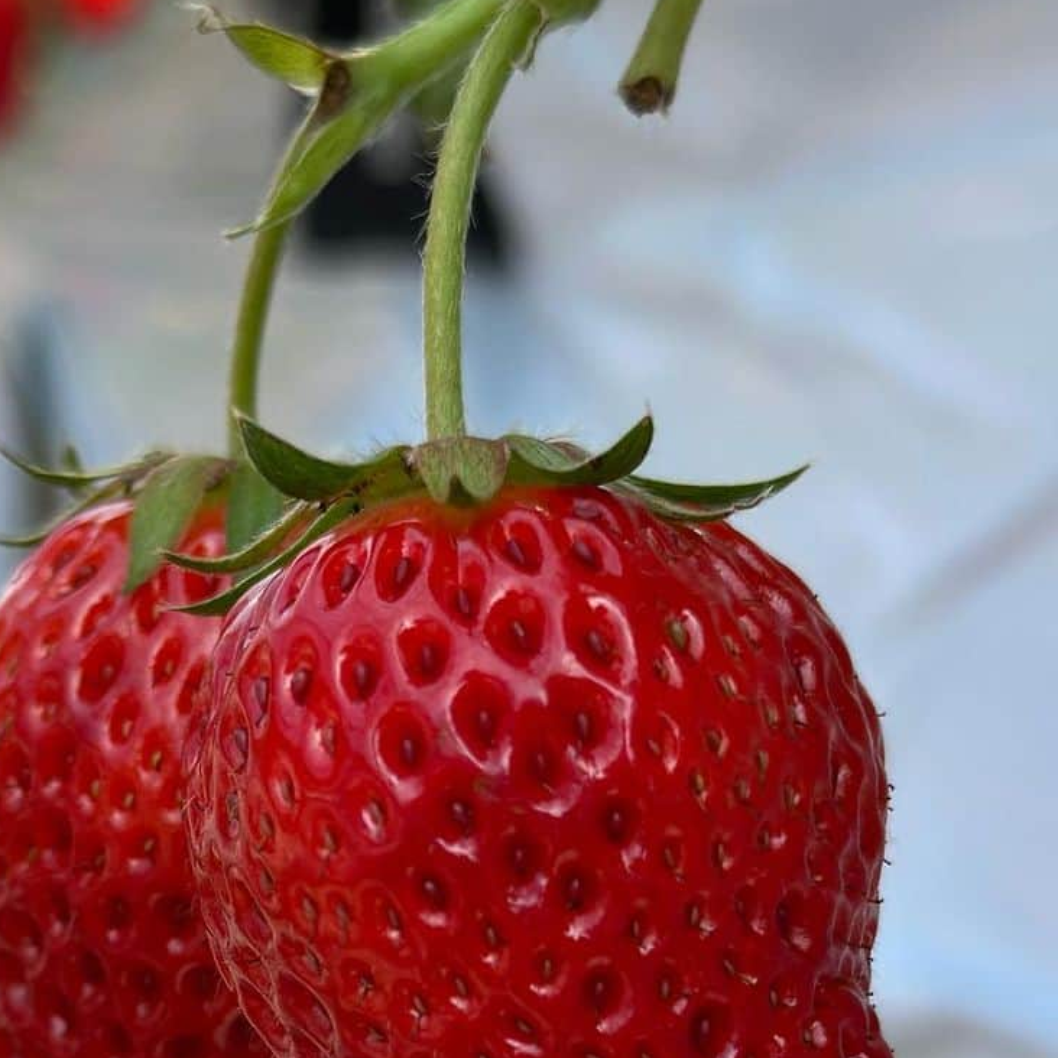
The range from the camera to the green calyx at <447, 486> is 19 cm.
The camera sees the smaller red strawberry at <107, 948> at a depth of 22 cm.
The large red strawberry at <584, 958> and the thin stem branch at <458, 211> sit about 4 cm from each other.
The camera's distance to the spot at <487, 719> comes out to 20 cm.
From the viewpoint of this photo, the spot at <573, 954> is 19 cm away.
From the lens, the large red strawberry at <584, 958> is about 19 cm away.
